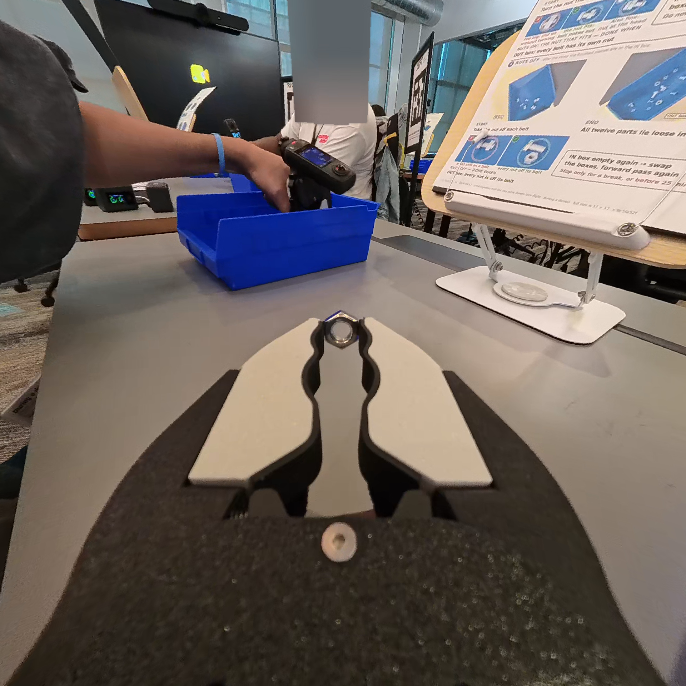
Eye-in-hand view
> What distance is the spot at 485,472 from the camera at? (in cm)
6.4 cm.
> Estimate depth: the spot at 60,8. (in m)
3.023 m.
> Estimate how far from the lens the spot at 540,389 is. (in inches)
10.8 in.
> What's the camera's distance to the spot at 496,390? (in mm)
270 mm.
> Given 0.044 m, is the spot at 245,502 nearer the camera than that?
Nope.
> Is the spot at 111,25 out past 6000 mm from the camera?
Nope.
